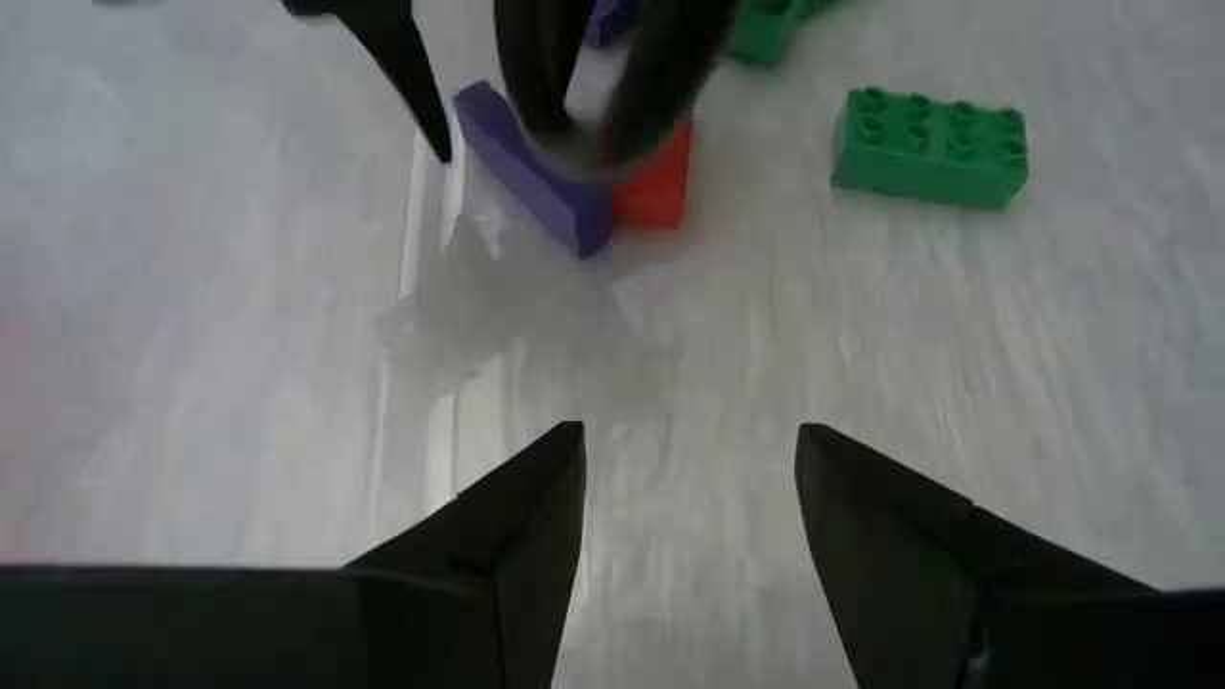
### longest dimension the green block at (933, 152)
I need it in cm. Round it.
Tip to tip, the green block at (933, 152) measures about 6 centimetres.

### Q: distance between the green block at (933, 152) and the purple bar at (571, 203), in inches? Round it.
The segment joining the green block at (933, 152) and the purple bar at (571, 203) has a length of 5 inches.

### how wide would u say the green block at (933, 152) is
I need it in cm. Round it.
The span of the green block at (933, 152) from edge to edge is 4 centimetres.

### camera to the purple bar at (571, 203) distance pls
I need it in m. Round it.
The camera sees the purple bar at (571, 203) at a depth of 0.21 metres.

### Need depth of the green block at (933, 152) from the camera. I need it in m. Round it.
The green block at (933, 152) is at a depth of 0.22 metres.

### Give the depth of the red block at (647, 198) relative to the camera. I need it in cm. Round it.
The camera sees the red block at (647, 198) at a depth of 22 centimetres.

